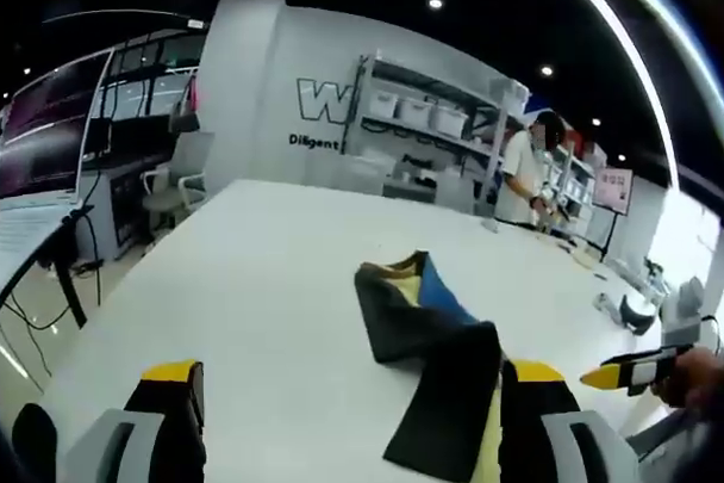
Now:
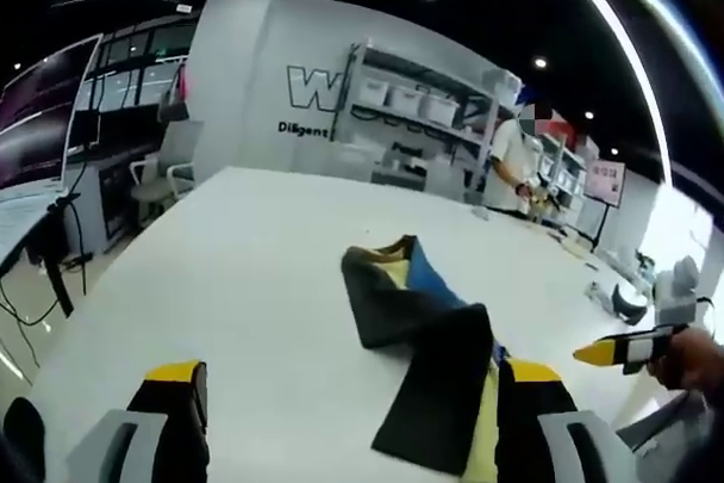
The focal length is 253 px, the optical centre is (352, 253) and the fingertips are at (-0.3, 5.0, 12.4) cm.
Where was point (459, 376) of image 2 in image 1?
[468, 392]
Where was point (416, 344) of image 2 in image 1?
[427, 358]
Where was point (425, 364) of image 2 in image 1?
[436, 380]
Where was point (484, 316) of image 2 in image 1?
[493, 333]
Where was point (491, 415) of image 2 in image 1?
[497, 424]
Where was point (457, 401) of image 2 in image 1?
[466, 416]
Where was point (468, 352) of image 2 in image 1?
[477, 368]
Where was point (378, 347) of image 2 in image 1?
[390, 362]
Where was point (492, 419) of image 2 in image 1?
[497, 426]
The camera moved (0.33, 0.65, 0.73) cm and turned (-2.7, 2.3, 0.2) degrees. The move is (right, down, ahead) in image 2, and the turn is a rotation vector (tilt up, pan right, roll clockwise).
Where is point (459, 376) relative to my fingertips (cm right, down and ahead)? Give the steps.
Same point in image 1: (468, 392)
Lens distortion: too large to triangulate
Depth by eye: about 22.9 cm
Right of the camera: about 11.3 cm
Down from the camera: about 13.0 cm
Offset = (right, down, depth) - fingertips = (11.3, 13.0, 22.9) - (-0.3, 5.0, 12.4) = (11.6, 8.0, 10.5) cm
If I closed now, would that point be between the fingertips? no
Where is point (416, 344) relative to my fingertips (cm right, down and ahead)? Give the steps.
Same point in image 1: (427, 358)
Lens distortion: small
Without the rotation = (427, 358) rotated by (2.7, -2.3, -0.2) degrees = (415, 343)
Disparity in x = 415 - 416 = -1 px, too small to triangulate
Depth by eye: about 27.1 cm
Right of the camera: about 7.3 cm
Down from the camera: about 10.4 cm
Offset = (right, down, depth) - fingertips = (7.3, 10.4, 27.1) - (-0.3, 5.0, 12.4) = (7.6, 5.4, 14.7) cm
If I closed now, would that point be between the fingertips? no
